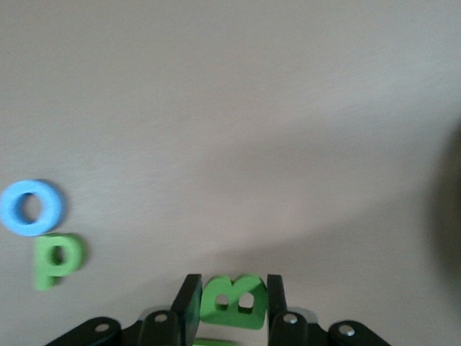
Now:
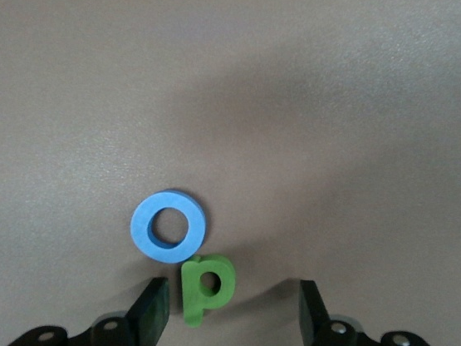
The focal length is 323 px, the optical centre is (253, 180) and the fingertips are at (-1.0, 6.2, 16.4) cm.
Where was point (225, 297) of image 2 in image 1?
[68, 267]
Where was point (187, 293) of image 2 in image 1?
[37, 262]
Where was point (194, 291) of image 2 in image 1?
[41, 260]
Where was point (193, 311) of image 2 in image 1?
[40, 277]
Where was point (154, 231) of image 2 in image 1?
[19, 212]
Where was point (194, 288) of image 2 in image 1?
[42, 258]
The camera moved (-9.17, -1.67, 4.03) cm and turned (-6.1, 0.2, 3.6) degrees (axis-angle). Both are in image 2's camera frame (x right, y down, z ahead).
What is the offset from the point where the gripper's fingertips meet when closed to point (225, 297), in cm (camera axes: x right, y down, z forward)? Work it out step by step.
In image 1: (68, 267)
Lens distortion: small
Corrected for the turn = (68, 267) rotated by (6.1, -0.2, -3.6) degrees = (76, 242)
Shift in x = 76 - 225 = -149 px
Pixels from centre = 76 - 253 = -177 px
Depth = (focal length * move right - pixels from centre * move ahead) / shift = (323 * (-9.17) - (-177) * 4.03) / (-149) = (-2961.91 - (-713.31)) / (-149) = -2248.6 / (-149) = 15.1 cm
Right of the camera = (x - centre x) * depth / focal length = (225 - 253) * 15.1 / 323 = -1.3 cm
Down from the camera = (y - centre y) * depth / focal length = (297 - 180) * 15.1 / 323 = 5.5 cm
From the fingertips = (right, down, depth) - fingertips = (-1.3, 5.5, 15.1) - (-1.0, 6.2, 16.4) = (-0.3, -0.7, -1.3) cm
Would closing now pinch that exact spot? yes
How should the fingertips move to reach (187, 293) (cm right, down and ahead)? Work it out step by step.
In image 1: (37, 262)
Lens distortion: small
Corrected for the turn = (37, 262) rotated by (6.1, -0.2, -3.6) degrees = (45, 239)
Shift in x = 45 - 187 = -142 px
Pixels from centre = 45 - 253 = -208 px
Depth = (focal length * move right - pixels from centre * move ahead) / shift = (323 * (-9.17) - (-208) * 4.03) / (-142) = (-2961.91 - (-838.24)) / (-142) = -2123.67 / (-142) = 15.0 cm
Right of the camera = (x - centre x) * depth / focal length = (187 - 253) * 15.0 / 323 = -3.1 cm
Down from the camera = (y - centre y) * depth / focal length = (293 - 180) * 15.0 / 323 = 5.2 cm
From the fingertips = (right, down, depth) - fingertips = (-3.1, 5.2, 15.0) - (-1.0, 6.2, 16.4) = (-2.1, -1.0, -1.4) cm
Would closing now pinch that exact spot? maybe
